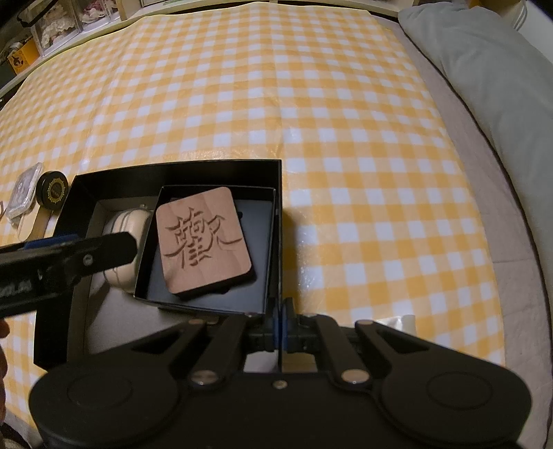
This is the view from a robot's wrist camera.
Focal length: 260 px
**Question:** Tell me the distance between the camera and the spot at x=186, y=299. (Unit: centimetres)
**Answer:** 17.2 centimetres

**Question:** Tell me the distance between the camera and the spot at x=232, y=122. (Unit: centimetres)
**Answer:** 27.0 centimetres

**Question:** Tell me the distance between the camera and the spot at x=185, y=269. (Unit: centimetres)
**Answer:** 17.1 centimetres

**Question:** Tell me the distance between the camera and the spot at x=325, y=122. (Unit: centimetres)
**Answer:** 27.4 centimetres

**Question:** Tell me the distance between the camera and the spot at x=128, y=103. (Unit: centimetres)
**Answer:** 28.2 centimetres

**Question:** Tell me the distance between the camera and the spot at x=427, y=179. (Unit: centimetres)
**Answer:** 25.6 centimetres

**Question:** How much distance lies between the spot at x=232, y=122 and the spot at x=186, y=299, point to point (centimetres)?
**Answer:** 20.3 centimetres

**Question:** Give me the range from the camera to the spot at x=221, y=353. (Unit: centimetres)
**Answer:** 6.5 centimetres

